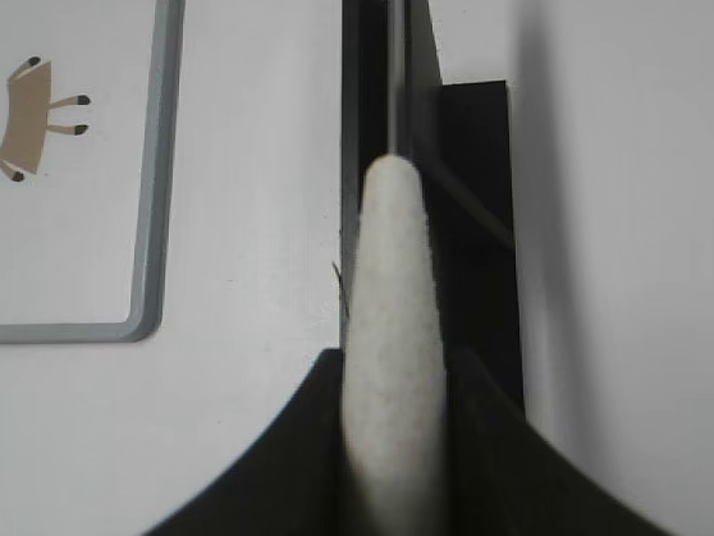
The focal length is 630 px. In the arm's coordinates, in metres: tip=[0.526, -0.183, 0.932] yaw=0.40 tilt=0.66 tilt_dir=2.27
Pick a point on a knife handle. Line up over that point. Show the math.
Knife handle: pixel (396, 330)
Where the gripper would land: (397, 398)
Error right in the image ≈ 0.005 m
Error up in the image ≈ 0.010 m
Image right, in the arm's axes = (cos(yaw), sin(yaw)) = (cos(0.40), sin(0.40)) = (0.921, 0.389)
Image up, in the arm's axes = (-sin(yaw), cos(yaw)) = (-0.389, 0.921)
Move = error right · image right + error up · image up = 0.005 · (0.921, 0.389) + 0.010 · (-0.389, 0.921) = (0.001, 0.011) m
Target = tip + move = (0.526, -0.183) + (0.001, 0.011) = (0.527, -0.172) m
Distance to move = √(0.001² + 0.011²) = 0.011 m
Lined up to begin with (within 0.02 m)? 0.011 < 0.02, so yes
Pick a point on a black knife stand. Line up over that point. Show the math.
Black knife stand: pixel (472, 175)
Where the gripper would land: (397, 398)
Error right in the image ≈ 0.003 m
Error up in the image ≈ 0.097 m
Image right, in the arm's axes = (cos(yaw), sin(yaw)) = (cos(0.40), sin(0.40)) = (0.921, 0.389)
Image up, in the arm's axes = (-sin(yaw), cos(yaw)) = (-0.389, 0.921)
Move = error right · image right + error up · image up = 0.003 · (0.921, 0.389) + 0.097 · (-0.389, 0.921) = (-0.035, 0.091) m
Target = tip + move = (0.526, -0.183) + (-0.035, 0.091) = (0.491, -0.092) m
Distance to move = √((-0.035)² + 0.091²) = 0.097 m
Lined up to begin with (within 0.02 m)? 0.097 ≥ 0.02, so no
